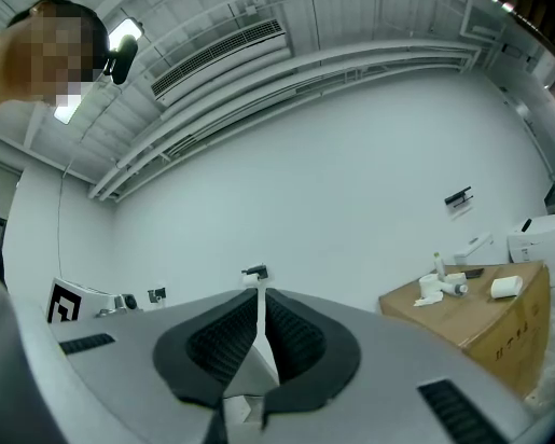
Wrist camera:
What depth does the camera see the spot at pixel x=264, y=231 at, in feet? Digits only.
4.2
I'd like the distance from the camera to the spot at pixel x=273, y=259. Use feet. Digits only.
4.1
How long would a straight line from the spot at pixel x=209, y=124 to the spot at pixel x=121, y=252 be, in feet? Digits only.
7.0
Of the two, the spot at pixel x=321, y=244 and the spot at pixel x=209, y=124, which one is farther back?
spot at pixel x=209, y=124
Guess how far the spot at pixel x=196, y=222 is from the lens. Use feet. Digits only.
4.8
